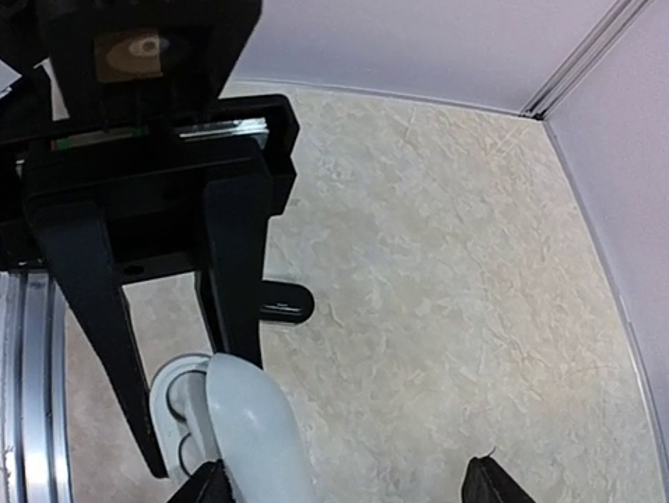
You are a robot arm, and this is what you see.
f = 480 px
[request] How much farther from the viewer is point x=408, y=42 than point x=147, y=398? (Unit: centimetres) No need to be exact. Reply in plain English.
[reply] Roughly 52 centimeters farther from the camera.
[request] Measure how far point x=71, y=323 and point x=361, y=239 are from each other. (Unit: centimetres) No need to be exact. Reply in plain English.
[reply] Around 32 centimeters.
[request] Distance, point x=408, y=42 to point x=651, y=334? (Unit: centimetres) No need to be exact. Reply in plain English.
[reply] Around 56 centimeters.
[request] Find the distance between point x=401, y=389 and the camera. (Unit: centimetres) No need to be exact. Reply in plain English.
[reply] The camera is 46 centimeters from point x=401, y=389.
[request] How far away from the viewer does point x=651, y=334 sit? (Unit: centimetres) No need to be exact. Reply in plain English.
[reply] 59 centimeters, roughly.
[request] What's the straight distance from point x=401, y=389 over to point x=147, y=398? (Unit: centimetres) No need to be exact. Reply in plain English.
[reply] Roughly 38 centimeters in a straight line.
